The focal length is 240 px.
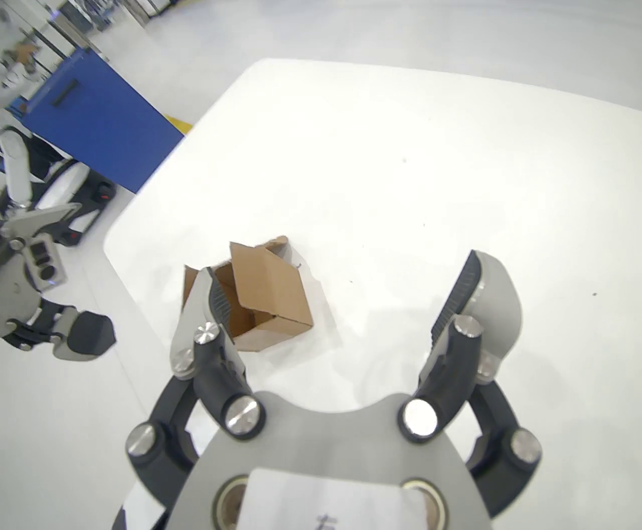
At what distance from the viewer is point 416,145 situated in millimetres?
343

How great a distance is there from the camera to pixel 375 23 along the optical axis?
68.73 inches

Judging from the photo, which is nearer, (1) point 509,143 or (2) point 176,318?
(1) point 509,143

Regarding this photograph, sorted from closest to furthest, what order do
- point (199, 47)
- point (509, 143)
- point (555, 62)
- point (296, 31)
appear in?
point (509, 143)
point (555, 62)
point (296, 31)
point (199, 47)

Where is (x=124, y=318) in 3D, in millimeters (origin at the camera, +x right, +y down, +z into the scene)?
(-1203, 375, 1335)

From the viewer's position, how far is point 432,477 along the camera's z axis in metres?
0.05

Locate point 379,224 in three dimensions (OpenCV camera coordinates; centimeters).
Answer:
(6.6, -3.8, 31.2)

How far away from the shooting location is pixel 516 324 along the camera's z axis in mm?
75

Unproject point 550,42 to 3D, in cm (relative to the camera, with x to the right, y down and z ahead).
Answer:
(119.2, -114.9, 118.5)

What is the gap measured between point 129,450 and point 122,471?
1.60m

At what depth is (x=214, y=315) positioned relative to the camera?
9.2 centimetres

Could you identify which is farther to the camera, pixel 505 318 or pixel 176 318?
pixel 176 318

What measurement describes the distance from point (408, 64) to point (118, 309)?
231.4cm

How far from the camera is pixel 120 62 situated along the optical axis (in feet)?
11.77

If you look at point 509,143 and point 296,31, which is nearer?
point 509,143

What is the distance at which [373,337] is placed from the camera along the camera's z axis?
0.26 meters

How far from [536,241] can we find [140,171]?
1.56 m

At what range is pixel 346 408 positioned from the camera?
0.24 m

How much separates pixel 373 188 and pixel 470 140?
141 mm

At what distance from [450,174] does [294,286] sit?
24.2 centimetres

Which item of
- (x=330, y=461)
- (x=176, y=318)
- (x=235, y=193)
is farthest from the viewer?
(x=235, y=193)

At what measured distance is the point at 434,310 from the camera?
25.3 cm

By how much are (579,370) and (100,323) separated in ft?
1.49
